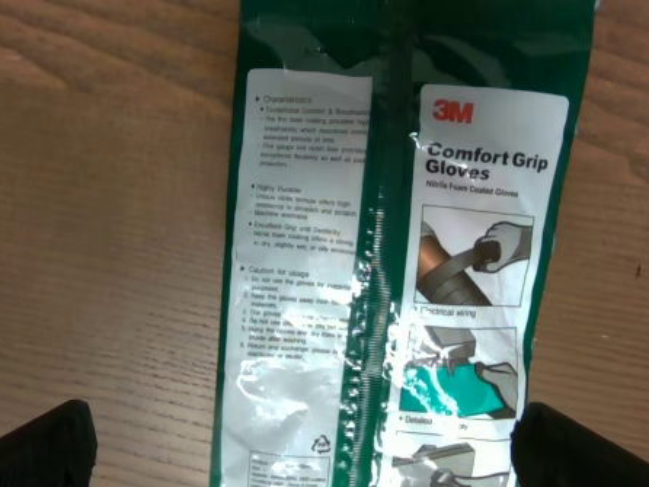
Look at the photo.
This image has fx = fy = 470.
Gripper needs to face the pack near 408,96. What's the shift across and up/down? Right 4.2 centimetres; up 5.0 centimetres
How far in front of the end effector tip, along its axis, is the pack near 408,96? Roughly 12.0 centimetres
